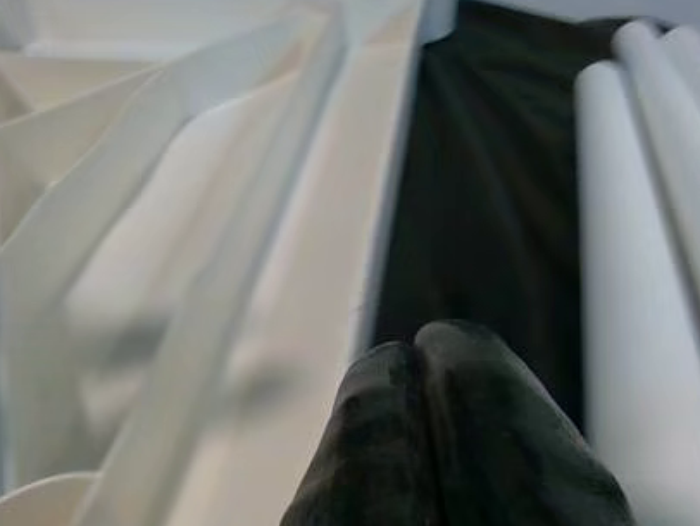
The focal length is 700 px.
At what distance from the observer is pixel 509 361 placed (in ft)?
0.251

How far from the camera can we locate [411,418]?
0.071 m

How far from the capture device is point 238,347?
0.617ft

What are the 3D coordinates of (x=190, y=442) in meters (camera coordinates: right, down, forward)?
(-0.037, 0.042, 0.163)

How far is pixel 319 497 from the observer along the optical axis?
6.3cm

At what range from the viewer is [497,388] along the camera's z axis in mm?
70

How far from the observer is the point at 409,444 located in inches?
2.67

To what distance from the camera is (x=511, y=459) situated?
6.3cm

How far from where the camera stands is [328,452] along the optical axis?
70 millimetres

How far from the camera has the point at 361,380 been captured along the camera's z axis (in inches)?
3.12

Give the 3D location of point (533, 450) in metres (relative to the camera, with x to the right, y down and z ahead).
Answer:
(0.017, 0.017, 0.064)
